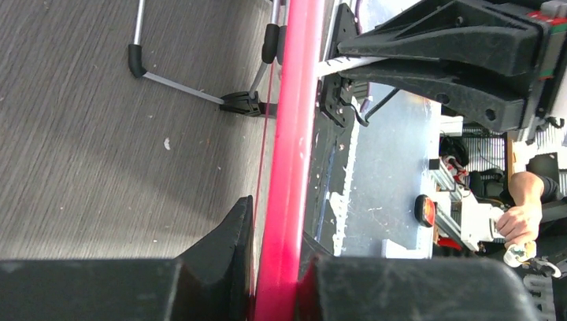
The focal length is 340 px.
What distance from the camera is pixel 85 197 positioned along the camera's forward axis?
0.766 feet

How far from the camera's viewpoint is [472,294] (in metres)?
0.03

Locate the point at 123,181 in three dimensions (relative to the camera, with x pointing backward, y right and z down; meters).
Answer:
(-0.256, -0.124, 0.016)

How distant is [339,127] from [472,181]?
11.130ft

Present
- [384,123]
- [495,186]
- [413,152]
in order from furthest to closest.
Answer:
[495,186], [413,152], [384,123]

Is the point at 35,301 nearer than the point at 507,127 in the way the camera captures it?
Yes

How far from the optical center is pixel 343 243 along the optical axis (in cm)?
52.2

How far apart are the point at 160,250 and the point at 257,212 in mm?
192

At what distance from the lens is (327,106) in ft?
1.61

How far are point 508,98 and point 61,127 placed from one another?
0.917 ft

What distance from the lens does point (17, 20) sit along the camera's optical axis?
0.21 m

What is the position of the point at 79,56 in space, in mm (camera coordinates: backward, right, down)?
(-236, -147, -75)

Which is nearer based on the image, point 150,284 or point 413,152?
point 150,284

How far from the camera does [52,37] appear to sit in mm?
222

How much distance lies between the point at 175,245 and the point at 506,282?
288 millimetres

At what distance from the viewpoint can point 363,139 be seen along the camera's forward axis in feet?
1.96

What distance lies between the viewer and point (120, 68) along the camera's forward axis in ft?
0.85

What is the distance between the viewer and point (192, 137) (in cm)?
31.1

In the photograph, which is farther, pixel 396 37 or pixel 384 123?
pixel 384 123

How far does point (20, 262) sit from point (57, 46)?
248mm

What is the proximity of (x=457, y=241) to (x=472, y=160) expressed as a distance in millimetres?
3272

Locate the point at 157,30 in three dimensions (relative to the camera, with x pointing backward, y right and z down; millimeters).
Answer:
(-287, -109, -112)

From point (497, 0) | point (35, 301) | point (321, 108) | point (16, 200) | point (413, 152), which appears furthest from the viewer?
point (413, 152)
